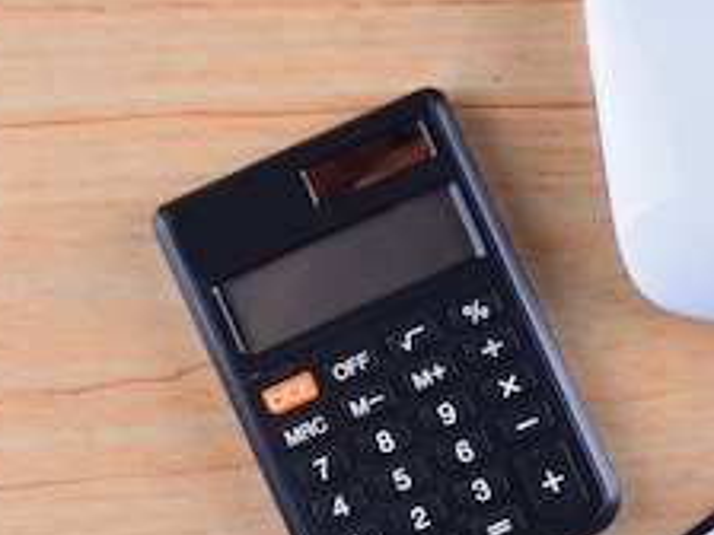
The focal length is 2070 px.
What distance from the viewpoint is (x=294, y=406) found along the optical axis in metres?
0.56

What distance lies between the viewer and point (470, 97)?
57 centimetres

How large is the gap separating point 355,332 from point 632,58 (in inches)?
4.2

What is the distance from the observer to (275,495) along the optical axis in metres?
0.56

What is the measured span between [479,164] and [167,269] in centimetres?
9

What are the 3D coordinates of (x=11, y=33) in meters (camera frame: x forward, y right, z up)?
(0.58, -0.10, 0.07)

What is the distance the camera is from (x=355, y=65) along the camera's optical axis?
57 centimetres

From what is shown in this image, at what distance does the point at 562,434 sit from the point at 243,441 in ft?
0.29

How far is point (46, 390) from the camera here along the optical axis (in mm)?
580

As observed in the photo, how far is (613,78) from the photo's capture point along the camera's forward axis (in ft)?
1.76

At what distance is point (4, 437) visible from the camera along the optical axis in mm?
581

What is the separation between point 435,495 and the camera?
56 cm

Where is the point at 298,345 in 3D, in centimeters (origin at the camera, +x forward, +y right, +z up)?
(56, -2, -2)

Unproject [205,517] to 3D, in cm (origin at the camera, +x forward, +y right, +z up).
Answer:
(58, -4, -7)

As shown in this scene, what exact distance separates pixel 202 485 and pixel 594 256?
0.41ft

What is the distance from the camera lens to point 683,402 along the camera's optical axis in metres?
0.57

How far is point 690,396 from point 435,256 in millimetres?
80

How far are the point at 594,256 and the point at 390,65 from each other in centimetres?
8
